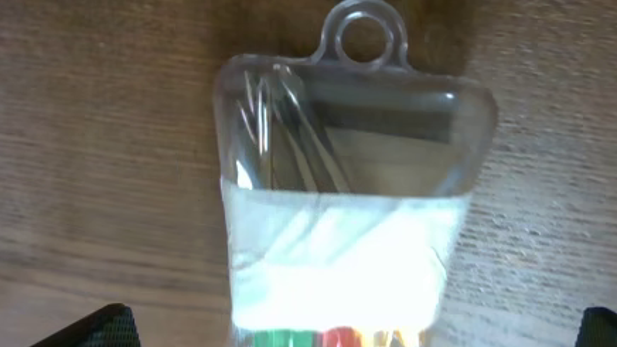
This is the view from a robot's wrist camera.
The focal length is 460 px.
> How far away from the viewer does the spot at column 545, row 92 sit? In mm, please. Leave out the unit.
128
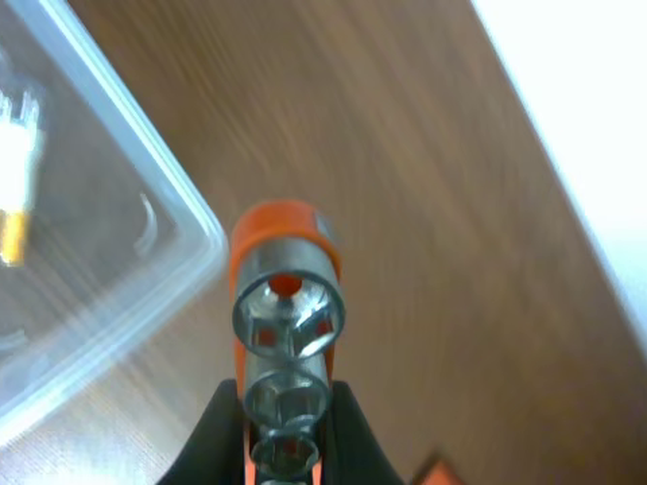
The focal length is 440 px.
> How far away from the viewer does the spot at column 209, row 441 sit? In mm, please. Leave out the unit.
65
